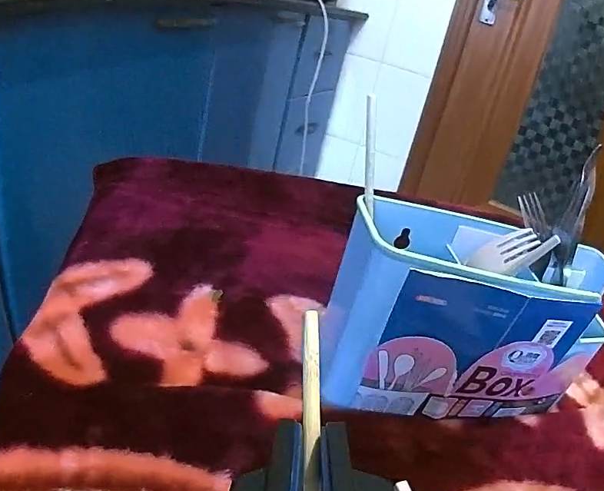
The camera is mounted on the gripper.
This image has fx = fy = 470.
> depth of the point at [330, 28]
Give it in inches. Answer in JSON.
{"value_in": 49.7}
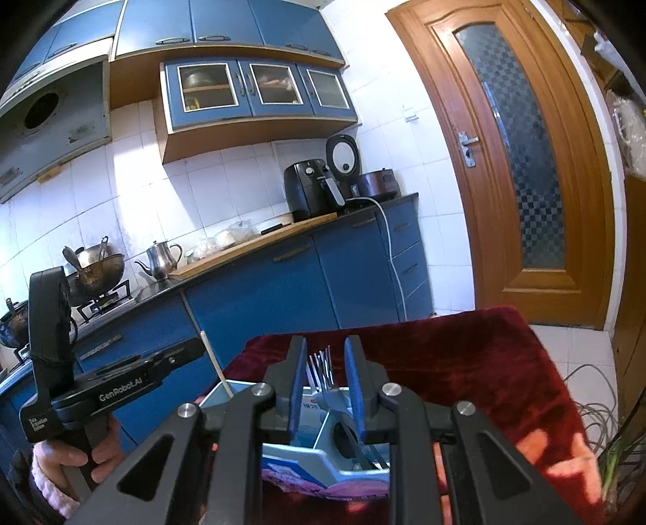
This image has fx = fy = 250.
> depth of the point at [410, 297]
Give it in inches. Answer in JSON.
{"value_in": 50.6}
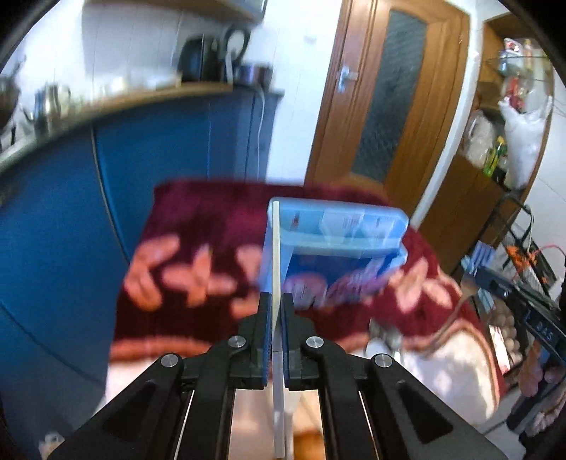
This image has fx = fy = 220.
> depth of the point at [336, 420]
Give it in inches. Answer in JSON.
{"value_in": 1.7}
